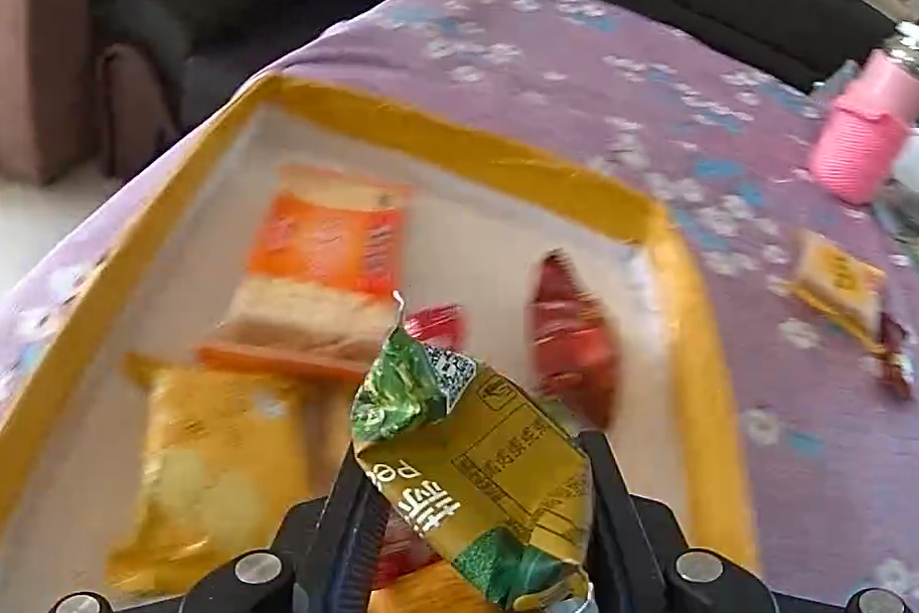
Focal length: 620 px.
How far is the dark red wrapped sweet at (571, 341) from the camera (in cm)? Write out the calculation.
Physical size ≈ 3.5 cm
Edges: (529, 345), (617, 338)
Size in the image = √((617 − 529)² + (345 − 338)²) = 88 px
Depth = focal length × physical size / size in the image = 620 × 3.5 / 88 = 24.7 cm
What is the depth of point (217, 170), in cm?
26.0
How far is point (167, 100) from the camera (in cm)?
114.2
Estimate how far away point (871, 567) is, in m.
0.24
